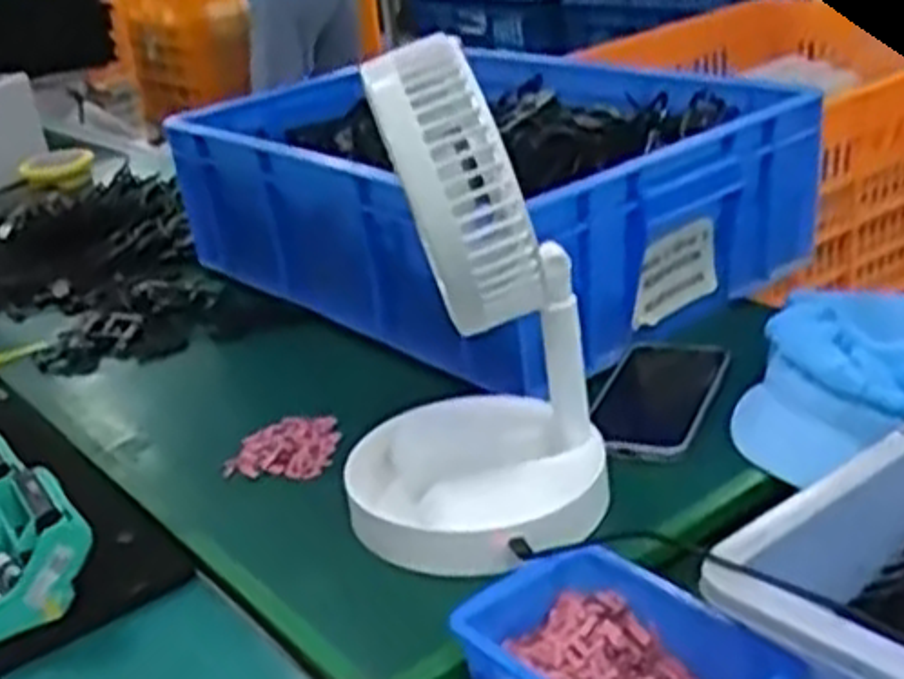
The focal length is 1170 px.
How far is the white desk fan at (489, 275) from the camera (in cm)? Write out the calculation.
Endpoints: (398, 46), (499, 573)
Real span ≈ 30.5 cm
Span in the image = √((499 − 398)² + (573 − 46)²) = 537 px
Distance from the camera = focal length × real span ÷ span in the image = 1170 × 30.5 ÷ 537 = 66.5 cm
